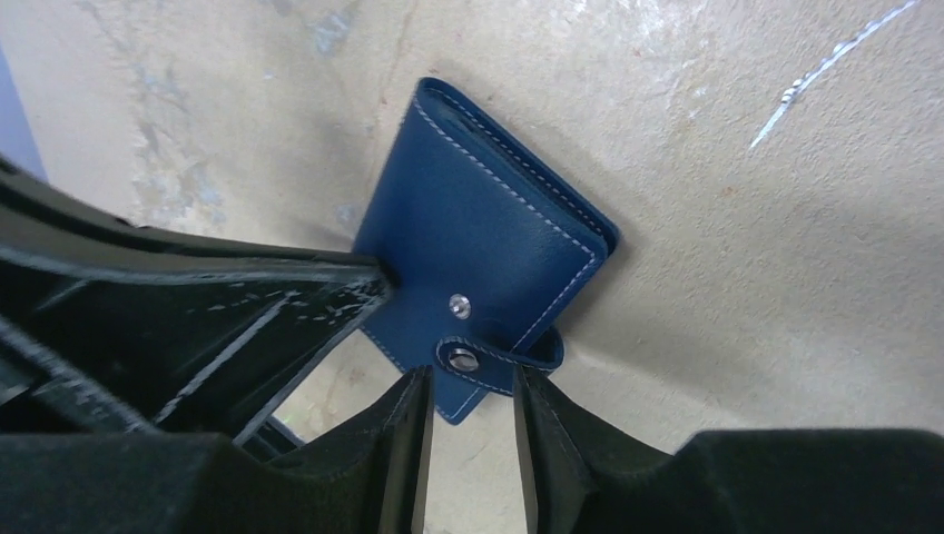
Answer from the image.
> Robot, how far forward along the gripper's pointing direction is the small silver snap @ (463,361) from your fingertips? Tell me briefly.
Something like 1.3 centimeters.
